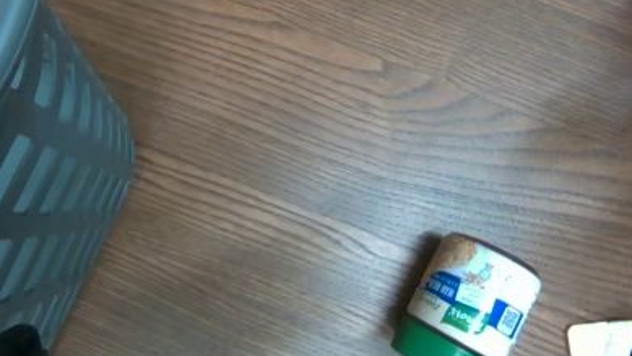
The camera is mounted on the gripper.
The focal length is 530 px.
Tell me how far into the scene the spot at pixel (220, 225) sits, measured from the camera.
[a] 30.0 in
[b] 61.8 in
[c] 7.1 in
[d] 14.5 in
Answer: [d]
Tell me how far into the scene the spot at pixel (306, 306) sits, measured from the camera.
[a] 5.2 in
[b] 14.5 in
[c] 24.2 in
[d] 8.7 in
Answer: [b]
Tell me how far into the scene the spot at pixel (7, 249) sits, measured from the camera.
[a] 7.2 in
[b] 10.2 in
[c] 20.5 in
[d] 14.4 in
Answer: [a]
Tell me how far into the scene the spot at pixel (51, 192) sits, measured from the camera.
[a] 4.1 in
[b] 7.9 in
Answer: [b]
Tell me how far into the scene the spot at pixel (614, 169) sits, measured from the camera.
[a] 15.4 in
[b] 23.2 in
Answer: [a]
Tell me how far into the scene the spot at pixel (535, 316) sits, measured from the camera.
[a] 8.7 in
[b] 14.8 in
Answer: [b]
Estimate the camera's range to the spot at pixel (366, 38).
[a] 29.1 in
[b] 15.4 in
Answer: [b]
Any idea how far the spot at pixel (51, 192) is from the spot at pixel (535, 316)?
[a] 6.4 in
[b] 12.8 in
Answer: [b]
